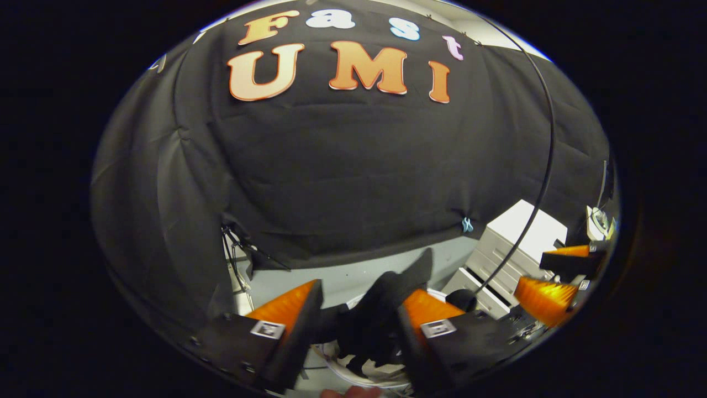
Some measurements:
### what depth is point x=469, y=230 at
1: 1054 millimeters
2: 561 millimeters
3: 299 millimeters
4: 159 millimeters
1

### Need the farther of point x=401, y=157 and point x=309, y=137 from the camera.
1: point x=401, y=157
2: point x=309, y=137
1

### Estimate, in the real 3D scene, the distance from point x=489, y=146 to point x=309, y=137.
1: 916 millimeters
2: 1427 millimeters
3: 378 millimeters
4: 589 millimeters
1

